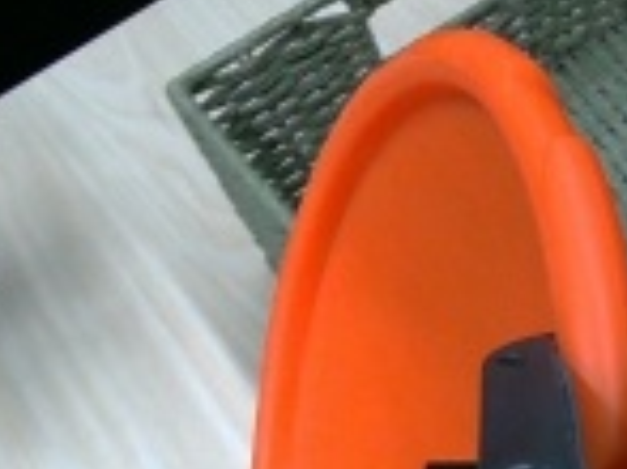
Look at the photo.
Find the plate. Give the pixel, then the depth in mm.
(428, 343), 196 millimetres

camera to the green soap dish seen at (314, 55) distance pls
I can't answer that: there isn't a green soap dish in the photo.

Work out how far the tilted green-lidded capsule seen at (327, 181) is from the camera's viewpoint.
I can't find the tilted green-lidded capsule in this picture.

